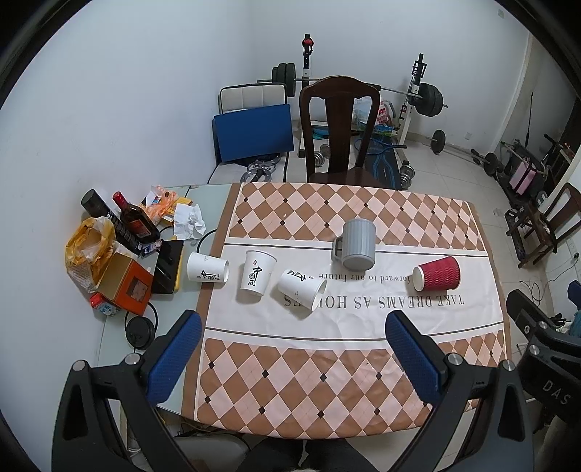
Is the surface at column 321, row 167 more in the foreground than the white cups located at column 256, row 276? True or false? False
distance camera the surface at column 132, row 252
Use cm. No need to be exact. About 52 centimetres
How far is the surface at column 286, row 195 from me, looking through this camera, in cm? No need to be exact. About 66 centimetres
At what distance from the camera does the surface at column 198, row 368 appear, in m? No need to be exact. About 0.41 metres
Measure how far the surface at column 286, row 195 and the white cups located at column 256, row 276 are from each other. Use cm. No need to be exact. About 30 centimetres
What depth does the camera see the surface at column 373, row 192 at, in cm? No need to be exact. About 66 centimetres
